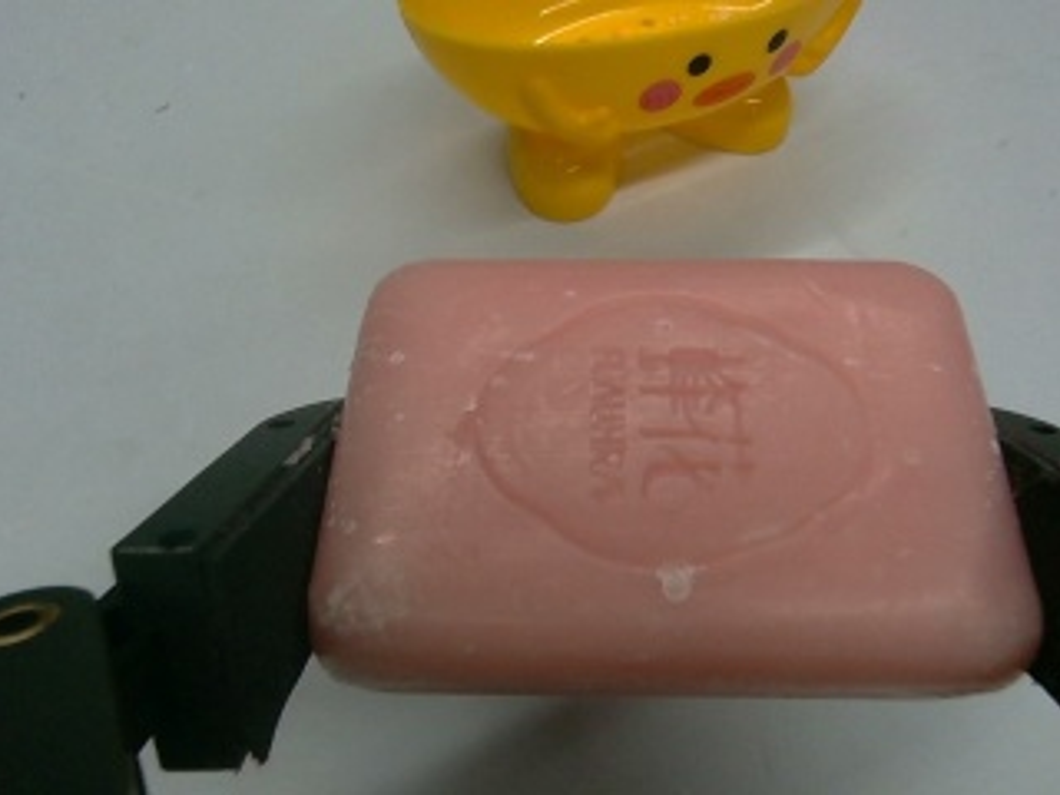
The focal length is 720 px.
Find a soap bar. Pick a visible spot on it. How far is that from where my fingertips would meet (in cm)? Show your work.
Where the fingertips would meet: pixel (638, 445), depth ≈ 11.4 cm
Soap bar: pixel (670, 475), depth ≈ 7.6 cm
Ahead = object depth - fingertip depth = 7.6 - 11.4 = -3.8 cm
Right of the fingertips ≈ 0.0 cm
Down from the fingertips ≈ 0.1 cm
Total distance = √(ahead² + right² + down²) = √((-3.8)² + 0.0² + 0.1²) = 3.8 cm
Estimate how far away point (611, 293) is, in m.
0.088
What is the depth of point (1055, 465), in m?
0.076
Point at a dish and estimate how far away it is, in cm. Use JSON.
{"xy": [627, 84], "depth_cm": 15.7}
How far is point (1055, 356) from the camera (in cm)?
18.0
